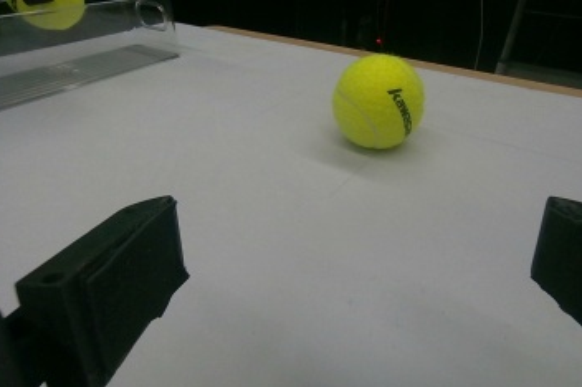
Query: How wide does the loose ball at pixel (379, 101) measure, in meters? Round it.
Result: About 0.06 meters, judging by the image.
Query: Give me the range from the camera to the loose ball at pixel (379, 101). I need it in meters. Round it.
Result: I'd estimate 0.23 meters.
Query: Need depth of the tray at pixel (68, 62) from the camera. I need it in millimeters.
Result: About 354 millimeters from the camera.
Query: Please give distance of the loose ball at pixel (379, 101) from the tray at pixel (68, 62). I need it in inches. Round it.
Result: Close to 13 inches.
